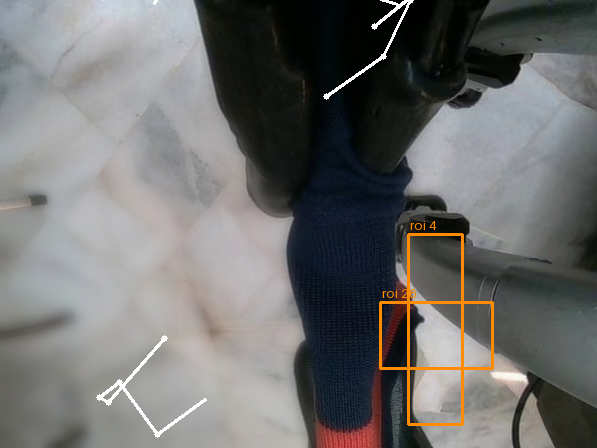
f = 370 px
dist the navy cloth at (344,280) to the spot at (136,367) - 1098 millimeters
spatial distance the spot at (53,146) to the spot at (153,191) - 254 millimeters
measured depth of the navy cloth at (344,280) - 79 millimeters
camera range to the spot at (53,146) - 847 millimeters
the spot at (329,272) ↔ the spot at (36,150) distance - 1013 millimeters
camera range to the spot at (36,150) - 855 millimeters
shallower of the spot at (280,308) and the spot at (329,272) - The spot at (329,272)
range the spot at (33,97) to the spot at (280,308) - 744 millimeters
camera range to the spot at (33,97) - 820 millimeters
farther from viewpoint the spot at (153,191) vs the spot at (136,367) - The spot at (136,367)
